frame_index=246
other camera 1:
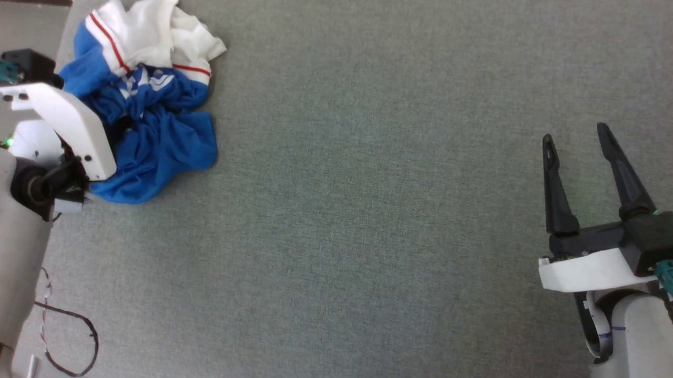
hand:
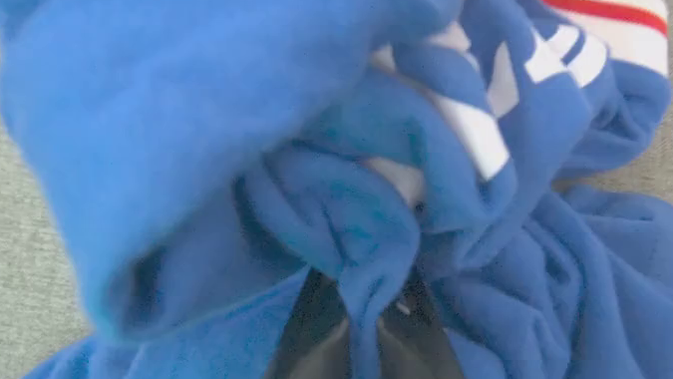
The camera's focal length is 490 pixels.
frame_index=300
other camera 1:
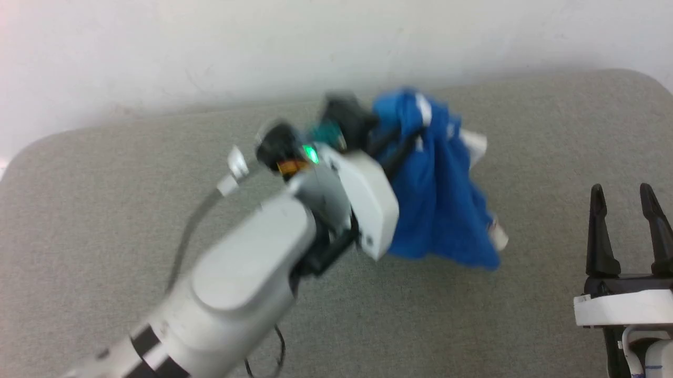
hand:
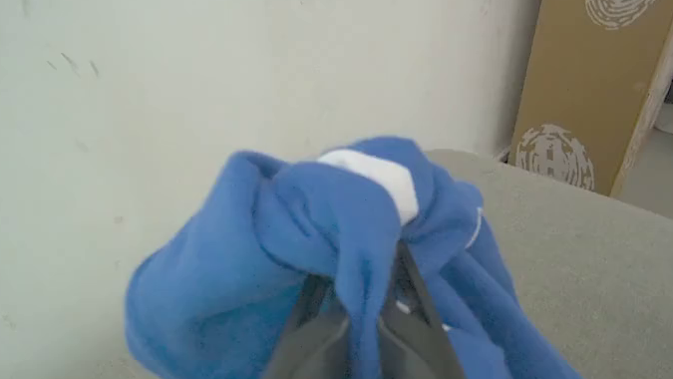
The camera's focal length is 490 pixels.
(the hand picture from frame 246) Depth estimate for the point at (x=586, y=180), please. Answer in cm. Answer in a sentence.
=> The estimated depth of the point at (x=586, y=180) from the camera is 14.7 cm.
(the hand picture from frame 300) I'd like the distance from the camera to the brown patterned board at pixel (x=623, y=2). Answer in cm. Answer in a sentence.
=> The brown patterned board at pixel (x=623, y=2) is at a depth of 81.1 cm.
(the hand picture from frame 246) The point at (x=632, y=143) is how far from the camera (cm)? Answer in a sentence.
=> Seen from the camera, the point at (x=632, y=143) lies at a depth of 13.3 cm.
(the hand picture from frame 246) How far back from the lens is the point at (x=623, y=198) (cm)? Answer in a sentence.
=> The camera sees the point at (x=623, y=198) at a depth of 13.7 cm.
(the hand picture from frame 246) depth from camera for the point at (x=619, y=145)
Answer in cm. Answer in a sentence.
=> Along the camera's viewing axis, the point at (x=619, y=145) is 13.3 cm out.
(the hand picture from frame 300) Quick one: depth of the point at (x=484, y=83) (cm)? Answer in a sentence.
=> The distance between the lens and the point at (x=484, y=83) is 104.8 cm.
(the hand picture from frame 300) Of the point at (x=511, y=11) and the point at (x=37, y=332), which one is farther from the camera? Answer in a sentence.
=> Of the two, the point at (x=37, y=332) and the point at (x=511, y=11), the farther is the point at (x=511, y=11).
